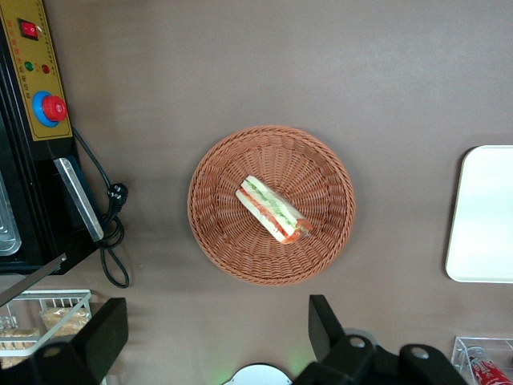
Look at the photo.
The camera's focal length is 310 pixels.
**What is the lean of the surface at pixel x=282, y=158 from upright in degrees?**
89 deg

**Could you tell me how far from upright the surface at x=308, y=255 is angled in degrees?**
37 deg

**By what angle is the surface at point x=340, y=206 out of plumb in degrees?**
32 deg

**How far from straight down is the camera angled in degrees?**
15 deg

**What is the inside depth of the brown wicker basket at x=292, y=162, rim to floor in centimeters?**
4.3 cm

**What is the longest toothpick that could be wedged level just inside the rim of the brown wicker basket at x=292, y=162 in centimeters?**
27.4 cm

